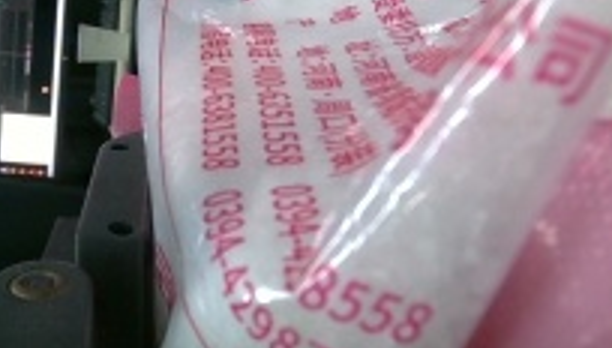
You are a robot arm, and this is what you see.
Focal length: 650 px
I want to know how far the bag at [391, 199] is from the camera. 2.4 inches
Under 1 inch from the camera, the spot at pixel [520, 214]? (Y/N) N
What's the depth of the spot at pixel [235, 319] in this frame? 2.6 inches
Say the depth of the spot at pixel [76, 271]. 3.1 inches
